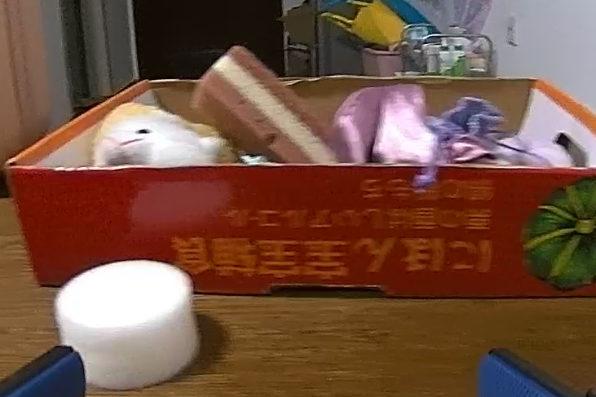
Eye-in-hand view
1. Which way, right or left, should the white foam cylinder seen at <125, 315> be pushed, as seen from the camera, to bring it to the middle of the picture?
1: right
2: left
1: right
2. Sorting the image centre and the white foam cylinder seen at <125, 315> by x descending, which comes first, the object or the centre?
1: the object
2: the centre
2: the centre
